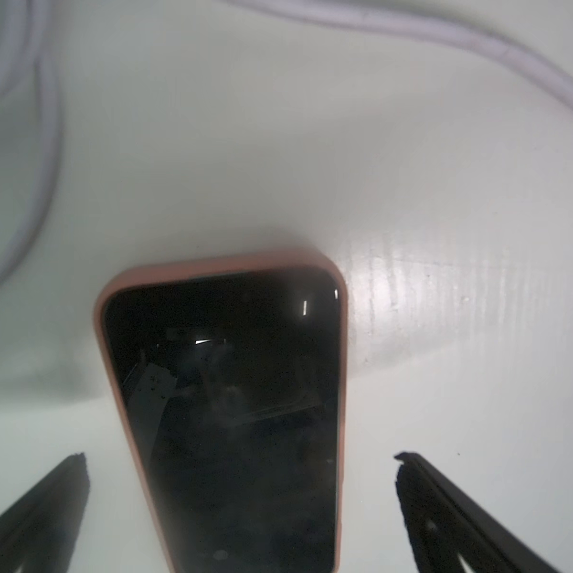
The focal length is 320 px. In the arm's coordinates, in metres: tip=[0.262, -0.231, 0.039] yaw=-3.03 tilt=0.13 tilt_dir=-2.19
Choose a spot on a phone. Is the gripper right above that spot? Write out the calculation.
Phone: at (224, 335)
Going straight down, the gripper lands at: (237, 426)
Offset right in the image ≈ -0.004 m
Offset up in the image ≈ 0.034 m
Image right, in the arm's axes = (cos(yaw), sin(yaw)) = (cos(-3.03), sin(-3.03)) = (-0.994, -0.111)
Image up, in the arm's axes = (-sin(yaw), cos(yaw)) = (0.111, -0.994)
Move = offset right · image right + offset up · image up = -0.004 · (-0.994, -0.111) + 0.034 · (0.111, -0.994) = (0.008, -0.033) m
New position = tip + move = (0.262, -0.231) + (0.008, -0.033) = (0.270, -0.264) m
Length of the move = √(0.008² + (-0.033)²) = 0.034 m
Lined up (within 0.02 m)? 0.034 ≥ 0.02, so no
